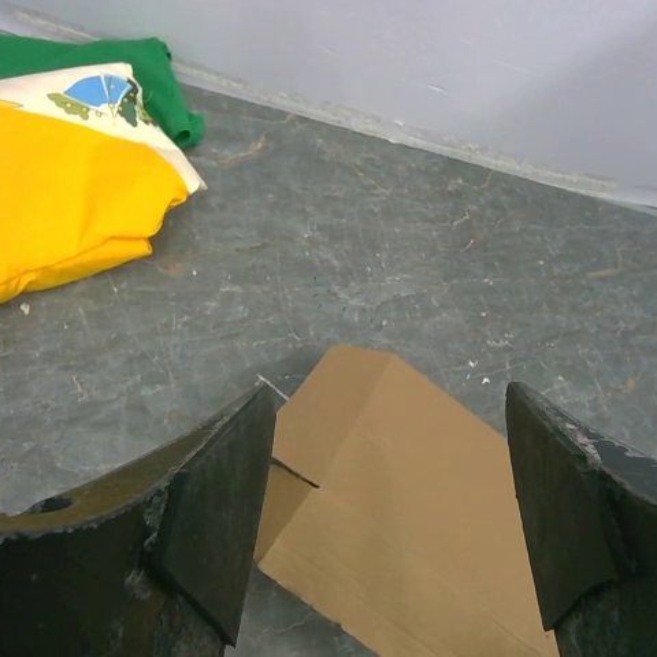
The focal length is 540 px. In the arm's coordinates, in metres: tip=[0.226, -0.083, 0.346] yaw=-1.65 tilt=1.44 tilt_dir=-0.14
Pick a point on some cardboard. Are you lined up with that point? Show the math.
Cardboard: pixel (390, 530)
Where the gripper would land if lowered straight down: (217, 560)
Error right in the picture ≈ 0.096 m
Error up in the picture ≈ 0.009 m
Picture right, in the arm's axes = (cos(yaw), sin(yaw)) = (cos(-1.65), sin(-1.65)) = (-0.079, -0.997)
Picture up, in the arm's axes = (-sin(yaw), cos(yaw)) = (0.997, -0.079)
Move = error right * picture right + error up * picture up = 0.096 * (-0.079, -0.997) + 0.009 * (0.997, -0.079) = (0.001, -0.096) m
Goal = tip + move = (0.226, -0.083) + (0.001, -0.096) = (0.227, -0.179) m
Distance to move = sqrt(0.001^2 + (-0.096)^2) = 0.096 m
Lined up (within 0.02 m)? 0.096 >= 0.02, so no
